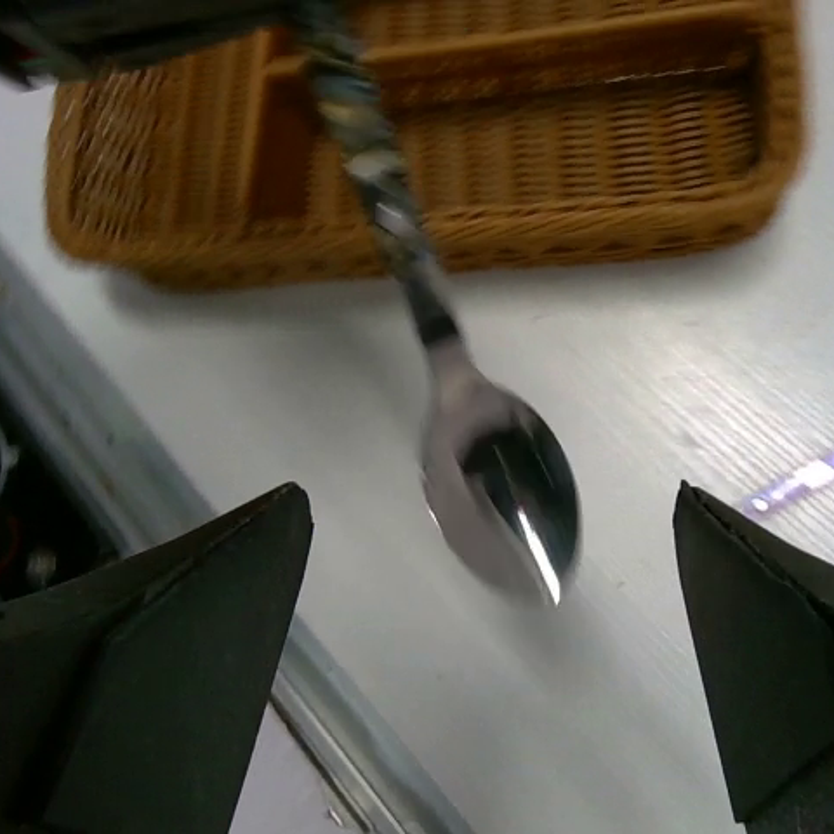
Compute the distance from the fingertips to the spoon at x=497, y=478. A rough figure will do.
Answer:
41 millimetres
left or right of the gripper, the tray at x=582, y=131?
Answer:
right
how far till the fingertips are even with the tray
A rough figure will do.
Answer:
278 millimetres
